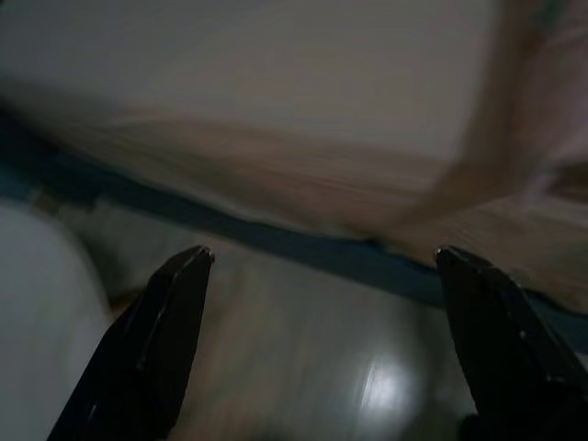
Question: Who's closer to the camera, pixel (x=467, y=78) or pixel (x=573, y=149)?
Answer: Pixel (x=573, y=149).

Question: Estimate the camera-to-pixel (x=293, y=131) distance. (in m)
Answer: Approximately 0.366 m.

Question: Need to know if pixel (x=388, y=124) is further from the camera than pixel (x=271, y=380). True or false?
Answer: False.

